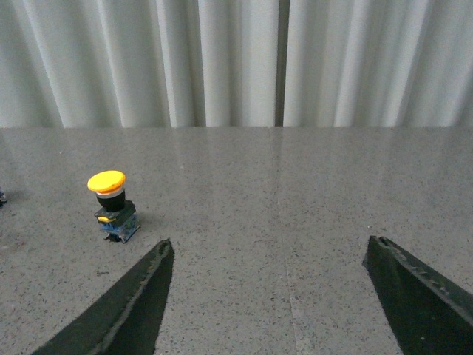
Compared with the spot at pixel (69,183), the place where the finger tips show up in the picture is lower.
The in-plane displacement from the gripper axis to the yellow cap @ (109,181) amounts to 14.4 cm to the left and 8.6 cm down.
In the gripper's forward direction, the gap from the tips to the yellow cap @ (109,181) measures 19.2 cm.
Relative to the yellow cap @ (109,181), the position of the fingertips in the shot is lower.
